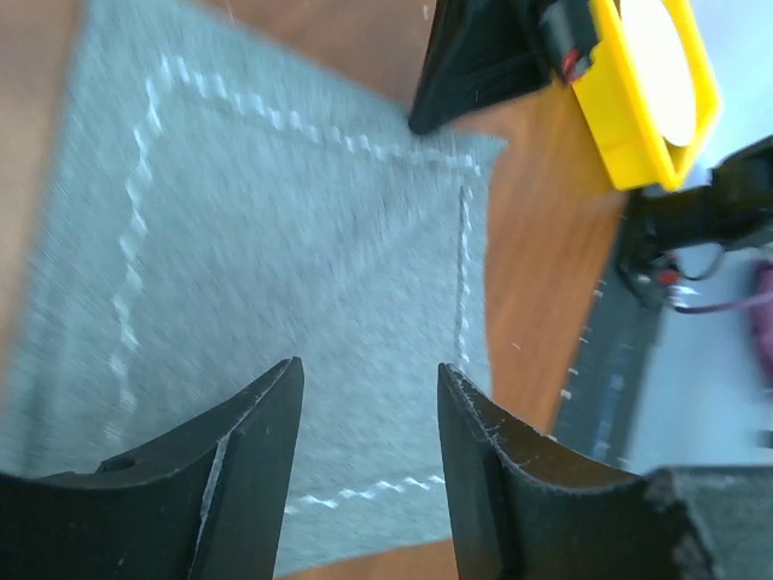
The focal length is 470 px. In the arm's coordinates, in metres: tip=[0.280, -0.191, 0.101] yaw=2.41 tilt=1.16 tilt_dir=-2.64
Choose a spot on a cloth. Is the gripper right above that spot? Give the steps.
Cloth: pixel (250, 214)
Going straight down, the gripper lands at: (259, 377)
Offset right in the picture: about -0.011 m
Offset up in the picture: about 0.075 m
Picture right, in the arm's axes = (cos(yaw), sin(yaw)) = (cos(2.41), sin(2.41)) = (-0.744, 0.668)
Picture up, in the arm's axes = (-sin(yaw), cos(yaw)) = (-0.668, -0.744)
Move = offset right * picture right + offset up * picture up = -0.011 * (-0.744, 0.668) + 0.075 * (-0.668, -0.744) = (-0.042, -0.063) m
Goal = tip + move = (0.280, -0.191) + (-0.042, -0.063) = (0.238, -0.254) m
Distance to move = sqrt((-0.042)^2 + (-0.063)^2) = 0.076 m
Lined up (within 0.02 m)? 0.076 >= 0.02, so no
